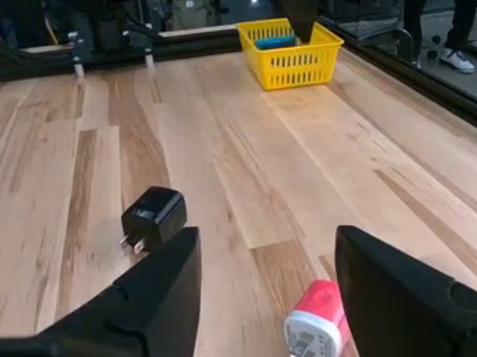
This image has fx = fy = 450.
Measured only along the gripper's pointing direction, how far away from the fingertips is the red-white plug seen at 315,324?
approx. 8.3 centimeters
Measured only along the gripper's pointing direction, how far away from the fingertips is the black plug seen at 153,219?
approx. 18.0 centimeters
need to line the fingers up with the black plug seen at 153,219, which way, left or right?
left
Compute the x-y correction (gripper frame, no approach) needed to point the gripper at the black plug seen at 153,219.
6.6 centimeters to the left, then 8.6 centimeters down
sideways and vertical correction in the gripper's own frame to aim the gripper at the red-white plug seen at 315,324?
3.1 centimeters to the right, then 9.5 centimeters down
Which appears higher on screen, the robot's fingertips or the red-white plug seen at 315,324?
the robot's fingertips
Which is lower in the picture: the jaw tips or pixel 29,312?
pixel 29,312
